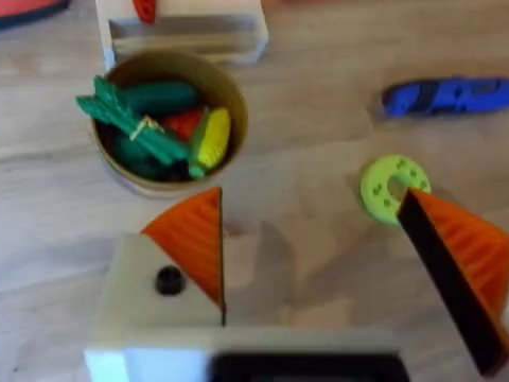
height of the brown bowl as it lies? It stands 100 millimetres high.
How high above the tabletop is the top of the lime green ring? It reaches 21 millimetres.
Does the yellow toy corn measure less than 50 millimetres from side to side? Yes.
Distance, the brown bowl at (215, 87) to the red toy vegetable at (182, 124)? roughly 50 millimetres
